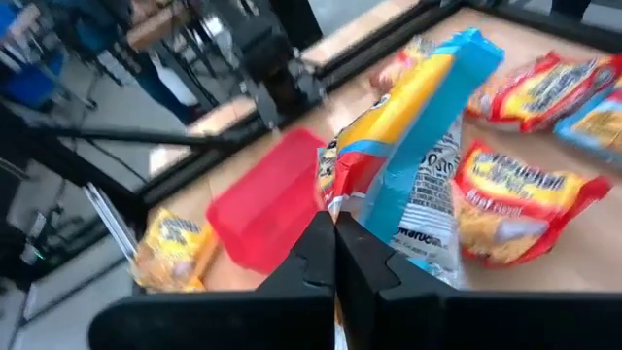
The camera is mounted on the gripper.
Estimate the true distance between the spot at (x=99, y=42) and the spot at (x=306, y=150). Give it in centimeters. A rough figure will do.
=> 185cm
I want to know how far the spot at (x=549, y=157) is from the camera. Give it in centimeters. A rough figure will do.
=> 35cm
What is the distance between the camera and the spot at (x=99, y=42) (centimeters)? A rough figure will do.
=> 172cm
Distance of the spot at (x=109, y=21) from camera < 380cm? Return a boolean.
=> true
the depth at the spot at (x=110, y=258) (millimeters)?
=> 1967mm
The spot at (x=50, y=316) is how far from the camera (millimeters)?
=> 1886mm
